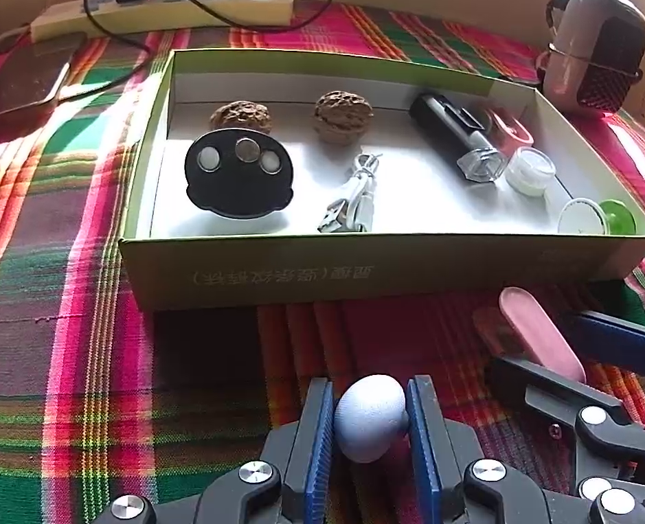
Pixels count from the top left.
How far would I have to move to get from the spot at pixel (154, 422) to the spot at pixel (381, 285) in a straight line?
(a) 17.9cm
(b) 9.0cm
b
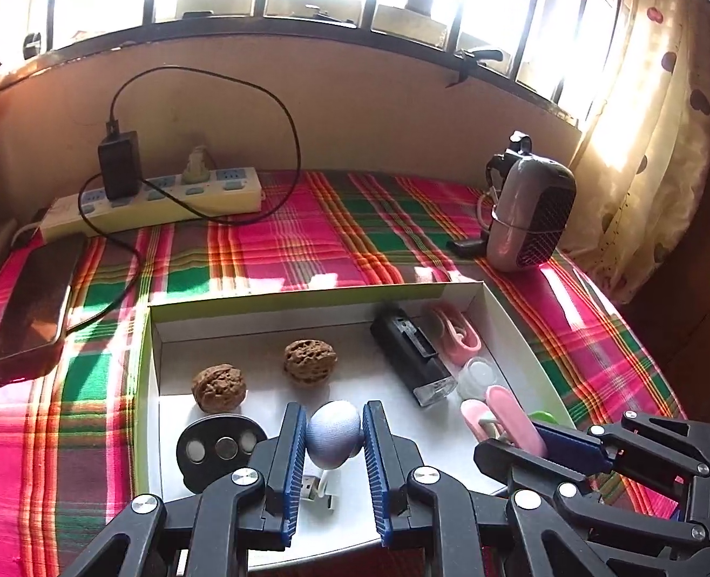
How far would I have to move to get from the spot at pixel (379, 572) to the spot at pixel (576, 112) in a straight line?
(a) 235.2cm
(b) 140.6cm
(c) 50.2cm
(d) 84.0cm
d
